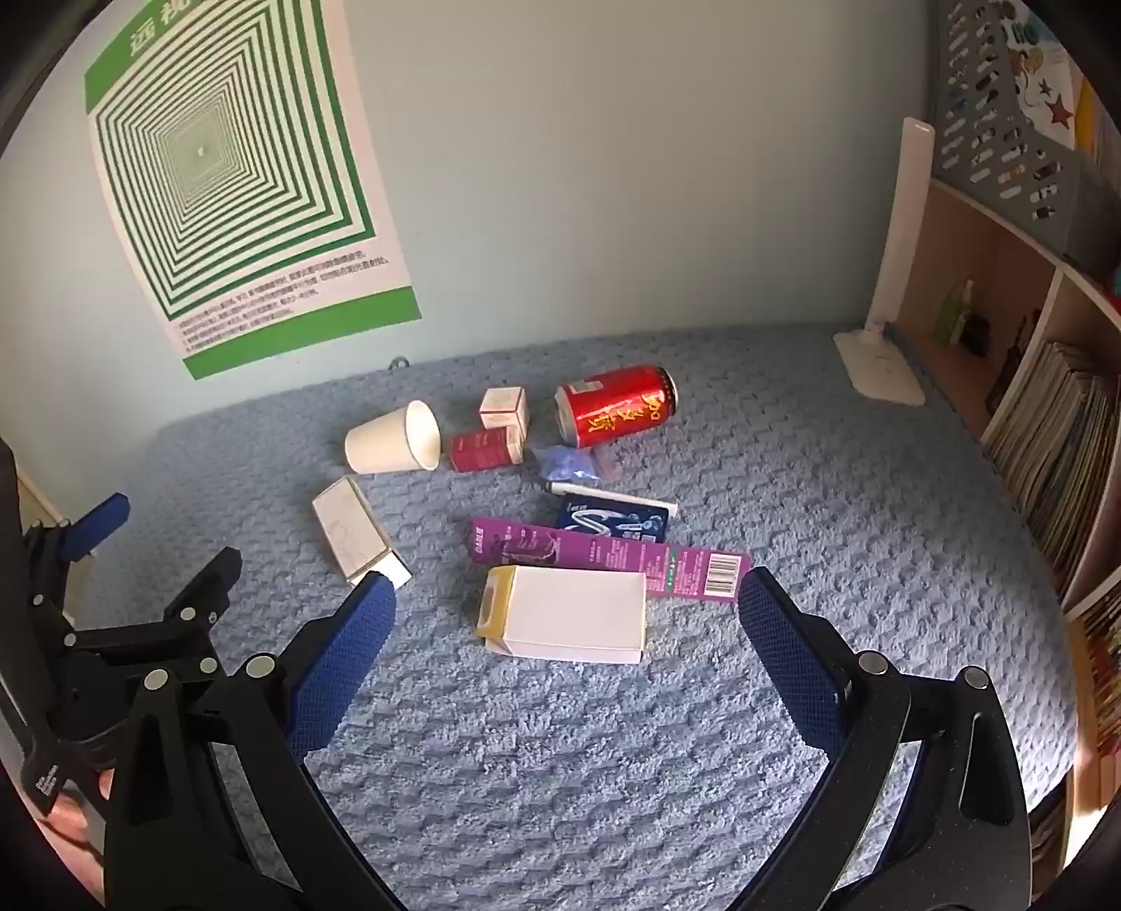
If the arms must not cross, with one working from the image's left and the other from its right, which object goes to the left arm, the paper cup or the dark blue packet located at (x=581, y=514)?
the paper cup
Would the paper cup have to move leftward in the image to sit directly above or below the dark blue packet located at (x=581, y=514)?
no
